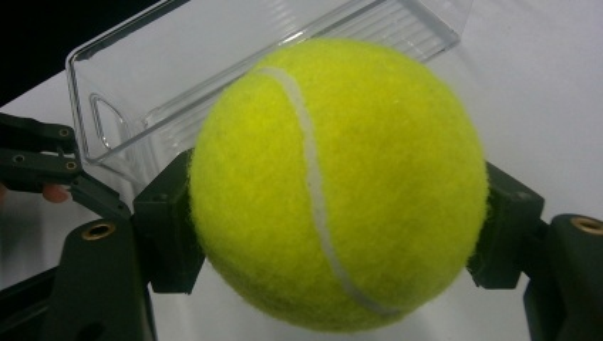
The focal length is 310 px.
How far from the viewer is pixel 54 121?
29.0cm

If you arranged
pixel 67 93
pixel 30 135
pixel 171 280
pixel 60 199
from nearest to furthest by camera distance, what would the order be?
pixel 171 280 → pixel 30 135 → pixel 60 199 → pixel 67 93

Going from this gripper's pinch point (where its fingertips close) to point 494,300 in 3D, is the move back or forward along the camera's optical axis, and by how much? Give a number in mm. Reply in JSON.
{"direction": "forward", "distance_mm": 46}

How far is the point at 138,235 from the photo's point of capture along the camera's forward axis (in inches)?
2.87

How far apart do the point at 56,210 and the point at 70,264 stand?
0.244 metres

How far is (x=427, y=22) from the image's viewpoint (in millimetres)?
244

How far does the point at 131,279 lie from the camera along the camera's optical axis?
5.8 cm

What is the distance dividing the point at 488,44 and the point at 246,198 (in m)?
0.243

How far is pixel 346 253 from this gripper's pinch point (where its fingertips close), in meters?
0.055

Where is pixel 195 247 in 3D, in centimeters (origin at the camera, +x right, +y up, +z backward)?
(-2.8, -2.1, -8.3)

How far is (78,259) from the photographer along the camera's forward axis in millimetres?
63

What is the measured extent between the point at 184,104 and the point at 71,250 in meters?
0.216

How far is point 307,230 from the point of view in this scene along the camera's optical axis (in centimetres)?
5.7

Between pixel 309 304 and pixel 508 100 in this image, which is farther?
pixel 508 100

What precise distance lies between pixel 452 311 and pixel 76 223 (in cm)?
26.9

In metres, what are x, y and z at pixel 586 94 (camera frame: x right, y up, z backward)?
(0.181, 0.049, -0.194)

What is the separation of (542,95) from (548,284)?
0.184 meters

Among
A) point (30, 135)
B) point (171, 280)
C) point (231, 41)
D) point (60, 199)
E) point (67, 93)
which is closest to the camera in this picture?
point (171, 280)

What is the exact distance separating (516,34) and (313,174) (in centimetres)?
25.0

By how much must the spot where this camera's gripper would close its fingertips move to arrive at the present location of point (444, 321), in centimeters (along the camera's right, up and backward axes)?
(6.6, -7.0, -4.7)

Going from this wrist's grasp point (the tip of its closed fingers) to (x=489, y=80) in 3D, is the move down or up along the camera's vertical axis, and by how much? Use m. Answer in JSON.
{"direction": "up", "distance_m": 0.072}

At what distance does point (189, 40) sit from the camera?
24.5cm

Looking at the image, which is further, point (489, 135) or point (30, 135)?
point (489, 135)

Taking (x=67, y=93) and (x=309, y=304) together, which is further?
(x=67, y=93)

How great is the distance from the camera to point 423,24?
24.4cm

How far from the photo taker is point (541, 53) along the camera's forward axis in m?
0.213

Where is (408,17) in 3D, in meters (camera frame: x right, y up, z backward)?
(0.089, 0.125, -0.250)
